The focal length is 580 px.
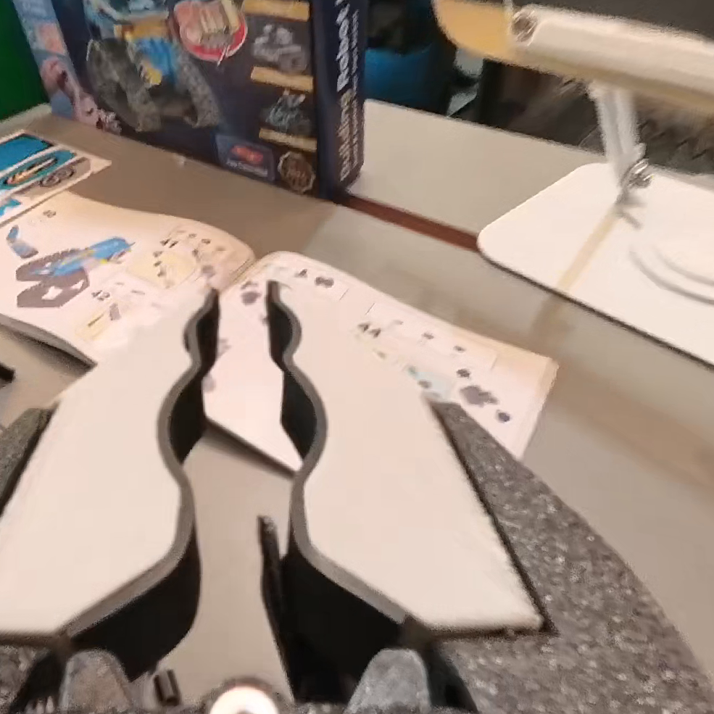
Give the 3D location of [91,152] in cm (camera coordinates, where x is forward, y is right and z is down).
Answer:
(47.5, -23.6, -18.1)

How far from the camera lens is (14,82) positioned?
1.670 ft

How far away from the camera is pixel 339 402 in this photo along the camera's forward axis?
3.82 inches

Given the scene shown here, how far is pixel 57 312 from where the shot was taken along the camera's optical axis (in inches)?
11.77

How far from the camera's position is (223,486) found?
250 mm

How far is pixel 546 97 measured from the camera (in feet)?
7.56

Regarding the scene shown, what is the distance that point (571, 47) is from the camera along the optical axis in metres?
0.27

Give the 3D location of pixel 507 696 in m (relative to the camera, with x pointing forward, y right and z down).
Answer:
(0.061, 0.014, 0.033)

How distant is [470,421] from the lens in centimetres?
9.7

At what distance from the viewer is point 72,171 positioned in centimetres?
44.7

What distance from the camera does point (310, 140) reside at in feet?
1.29
